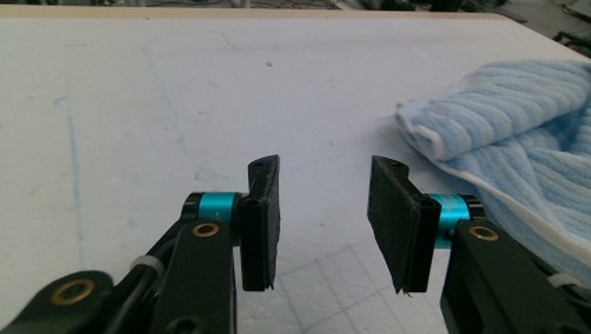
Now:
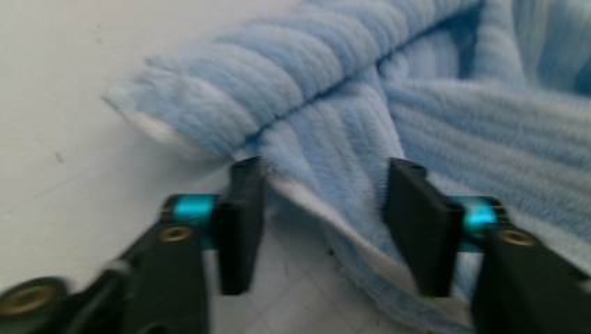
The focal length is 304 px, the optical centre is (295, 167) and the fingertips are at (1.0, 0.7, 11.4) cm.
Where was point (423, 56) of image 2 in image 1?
[538, 138]
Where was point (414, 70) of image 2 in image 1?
[536, 144]
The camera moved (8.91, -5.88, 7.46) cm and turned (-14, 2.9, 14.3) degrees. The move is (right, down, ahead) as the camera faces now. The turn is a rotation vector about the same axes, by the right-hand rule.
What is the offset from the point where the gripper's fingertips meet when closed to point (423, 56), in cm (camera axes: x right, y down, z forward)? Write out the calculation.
In image 1: (538, 138)
Lens distortion: small
Corrected for the turn = (538, 138) rotated by (14, -2.9, -14.3) degrees = (507, 2)
Parallax in x = 507 − 423 = 84 px
Pixels from centre = 507 − 295 = 212 px
Depth = (focal length × move right − pixels from centre × move ahead) / parallax = (304 × 8.91 − 212 × 7.46) / 84 = (2708.64 − 1581.52) / 84 = 1127.12 / 84 = 13.4 cm
Right of the camera = (x − centre x) × depth / focal length = (423 − 295) × 13.4 / 304 = 5.6 cm
Down from the camera = (y − centre y) × depth / focal length = (56 − 167) × 13.4 / 304 = -4.9 cm
From the fingertips = (right, down, depth) − fingertips = (5.6, -4.9, 13.4) − (1.0, 0.7, 11.4) = (4.6, -5.6, 2.0) cm
Is that point where the fingertips would close? no
